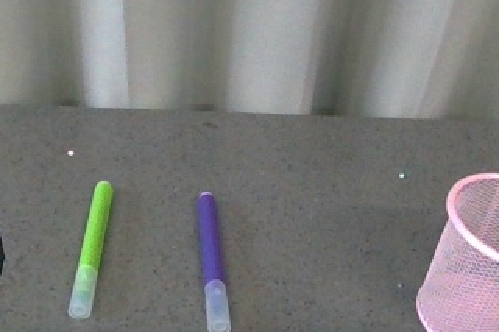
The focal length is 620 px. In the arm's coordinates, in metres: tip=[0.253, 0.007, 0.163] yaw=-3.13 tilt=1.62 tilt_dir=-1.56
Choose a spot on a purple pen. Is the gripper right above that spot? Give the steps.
Purple pen: at (212, 259)
Going straight down, the gripper lands: below the image
Gap right in the image ≈ 0.015 m
Gap up in the image ≈ 0.279 m
Image right, in the arm's axes = (cos(yaw), sin(yaw)) = (cos(-3.13), sin(-3.13)) = (-1.000, -0.012)
Image up, in the arm's axes = (-sin(yaw), cos(yaw)) = (0.012, -1.000)
Move = gap right * image right + gap up * image up = 0.015 * (-1.000, -0.012) + 0.279 * (0.012, -1.000) = (-0.012, -0.279) m
Goal = tip + move = (0.253, 0.007) + (-0.012, -0.279) = (0.241, -0.272) m
Distance to move = sqrt((-0.012)^2 + (-0.279)^2) = 0.279 m
Lined up (within 0.02 m)? 0.279 >= 0.02, so no
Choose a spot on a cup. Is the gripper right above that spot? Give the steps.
Cup: at (463, 293)
Going straight down, the gripper lands: below the image
Gap right in the image ≈ 0.164 m
Gap up in the image ≈ 0.202 m
Image right, in the arm's axes = (cos(yaw), sin(yaw)) = (cos(-3.13), sin(-3.13)) = (-1.000, -0.012)
Image up, in the arm's axes = (-sin(yaw), cos(yaw)) = (0.012, -1.000)
Move = gap right * image right + gap up * image up = 0.164 * (-1.000, -0.012) + 0.202 * (0.012, -1.000) = (-0.162, -0.204) m
Goal = tip + move = (0.253, 0.007) + (-0.162, -0.204) = (0.091, -0.197) m
Distance to move = sqrt((-0.162)^2 + (-0.204)^2) = 0.260 m
Lined up (within 0.02 m)? 0.260 >= 0.02, so no
